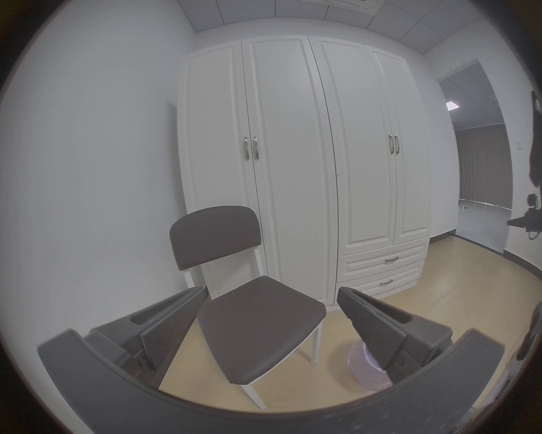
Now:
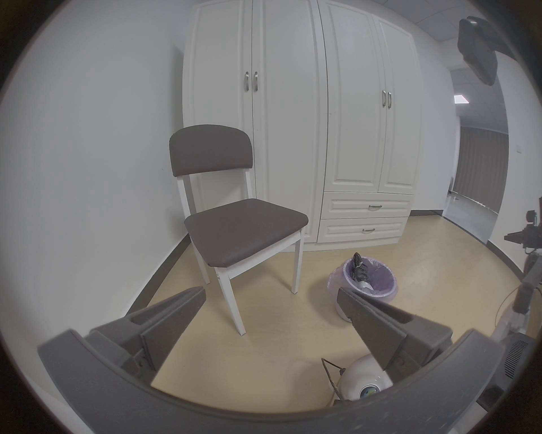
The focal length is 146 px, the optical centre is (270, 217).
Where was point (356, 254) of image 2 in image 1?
hidden
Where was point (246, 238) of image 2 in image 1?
[264, 349]
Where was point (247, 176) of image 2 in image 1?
[257, 253]
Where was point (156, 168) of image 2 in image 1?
[161, 241]
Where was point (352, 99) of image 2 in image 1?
[359, 153]
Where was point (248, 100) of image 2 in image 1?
[250, 170]
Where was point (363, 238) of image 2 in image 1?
[382, 291]
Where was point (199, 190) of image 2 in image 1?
[207, 264]
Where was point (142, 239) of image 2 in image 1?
hidden
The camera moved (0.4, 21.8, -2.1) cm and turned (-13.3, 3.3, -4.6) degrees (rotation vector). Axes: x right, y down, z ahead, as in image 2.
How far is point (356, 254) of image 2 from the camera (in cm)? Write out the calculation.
Same point in image 1: hidden, so can't triangulate
Depth ≈ 56.5 cm
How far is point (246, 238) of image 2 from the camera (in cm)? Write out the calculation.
Same point in image 1: (264, 349)
Lens distortion: too large to triangulate
Depth ≈ 40.7 cm
